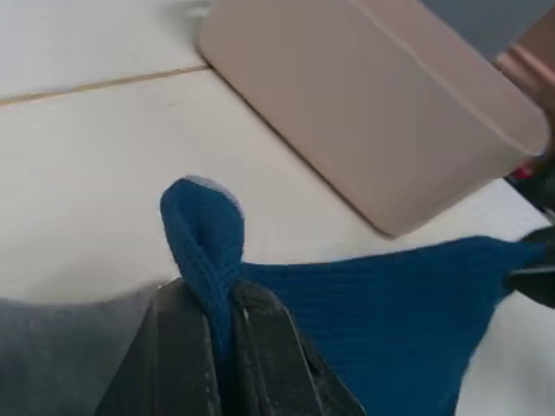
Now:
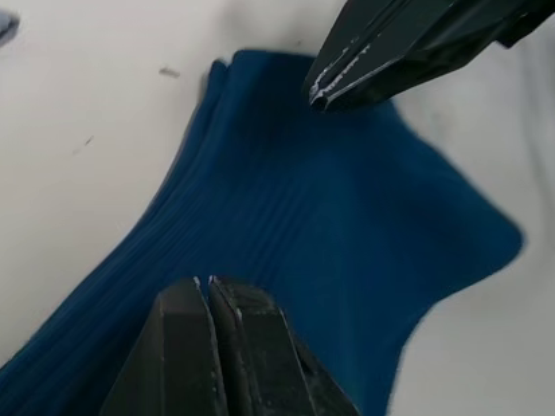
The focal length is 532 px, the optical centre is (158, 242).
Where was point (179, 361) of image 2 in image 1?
on the gripper
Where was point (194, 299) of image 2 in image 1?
on the gripper
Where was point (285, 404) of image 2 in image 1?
on the gripper
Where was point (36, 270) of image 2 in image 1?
out of view
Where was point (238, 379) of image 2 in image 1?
on the gripper
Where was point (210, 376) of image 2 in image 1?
on the gripper
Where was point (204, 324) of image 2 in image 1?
on the gripper
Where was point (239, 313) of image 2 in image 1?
on the gripper
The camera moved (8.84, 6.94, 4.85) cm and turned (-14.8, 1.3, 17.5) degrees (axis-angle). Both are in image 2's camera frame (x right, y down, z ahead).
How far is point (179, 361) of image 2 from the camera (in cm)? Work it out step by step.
Match in image 1: it moves with the camera, so can't triangulate
Estimated depth ≈ 6.6 cm
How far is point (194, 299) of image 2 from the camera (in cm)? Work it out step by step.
Match in image 1: it moves with the camera, so can't triangulate
Estimated depth ≈ 8.1 cm
